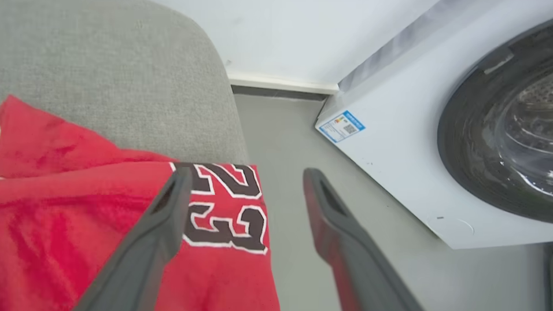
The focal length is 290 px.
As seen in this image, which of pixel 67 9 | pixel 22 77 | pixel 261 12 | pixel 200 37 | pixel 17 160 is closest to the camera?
pixel 17 160

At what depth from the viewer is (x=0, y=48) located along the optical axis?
0.620ft

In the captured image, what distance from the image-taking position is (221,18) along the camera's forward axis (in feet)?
1.537

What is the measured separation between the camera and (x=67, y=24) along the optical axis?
0.233 m

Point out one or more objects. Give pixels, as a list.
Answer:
- white washing machine (395,144)
- grey floor (291,144)
- garment (48,226)
- dark round door (534,121)

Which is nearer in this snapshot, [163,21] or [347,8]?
[163,21]

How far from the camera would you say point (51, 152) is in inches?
6.93

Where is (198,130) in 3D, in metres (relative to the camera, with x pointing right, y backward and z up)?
(-0.075, -0.264, 0.024)

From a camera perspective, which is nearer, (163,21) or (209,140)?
(209,140)

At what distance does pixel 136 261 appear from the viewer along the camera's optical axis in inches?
2.62

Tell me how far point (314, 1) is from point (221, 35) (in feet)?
0.555

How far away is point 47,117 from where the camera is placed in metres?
0.181

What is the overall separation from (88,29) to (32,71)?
72 millimetres

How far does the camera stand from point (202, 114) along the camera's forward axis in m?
0.276

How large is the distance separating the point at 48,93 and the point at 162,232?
0.198 meters

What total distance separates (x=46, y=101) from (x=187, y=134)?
11.1cm

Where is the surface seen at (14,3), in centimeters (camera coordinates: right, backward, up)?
(-22.7, -21.4, 13.3)

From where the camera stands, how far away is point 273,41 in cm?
55.0
